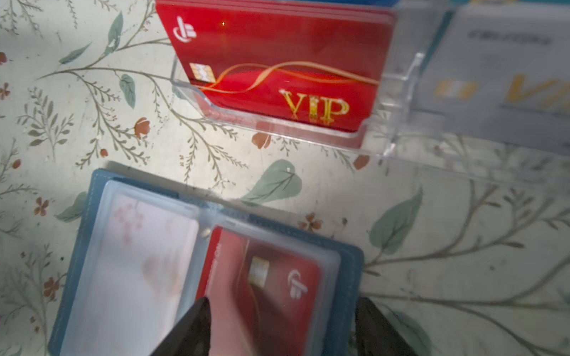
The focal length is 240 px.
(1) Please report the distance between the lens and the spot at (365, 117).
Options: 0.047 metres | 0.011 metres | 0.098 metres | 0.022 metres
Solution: 0.098 metres
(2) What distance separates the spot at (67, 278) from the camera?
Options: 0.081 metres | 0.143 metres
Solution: 0.143 metres
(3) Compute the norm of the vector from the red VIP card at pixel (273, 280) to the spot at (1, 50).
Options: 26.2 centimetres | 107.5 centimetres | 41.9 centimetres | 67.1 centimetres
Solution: 26.2 centimetres
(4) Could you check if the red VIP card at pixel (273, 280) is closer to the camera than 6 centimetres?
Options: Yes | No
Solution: No
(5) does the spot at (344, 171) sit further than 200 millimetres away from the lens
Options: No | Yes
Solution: No
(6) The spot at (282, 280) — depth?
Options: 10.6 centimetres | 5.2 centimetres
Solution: 10.6 centimetres
